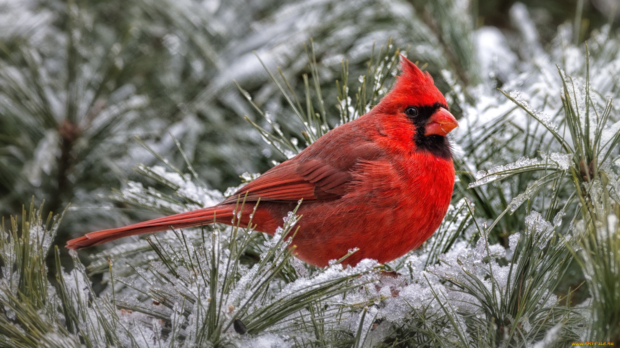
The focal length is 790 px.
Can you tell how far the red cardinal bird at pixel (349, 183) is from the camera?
about 416 mm
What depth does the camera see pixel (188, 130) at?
about 543 mm
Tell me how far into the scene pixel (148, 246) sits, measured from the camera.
about 411 mm
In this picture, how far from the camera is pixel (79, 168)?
about 527 mm
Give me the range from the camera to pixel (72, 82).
about 513 mm
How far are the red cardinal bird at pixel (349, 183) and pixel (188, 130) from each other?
about 168 mm
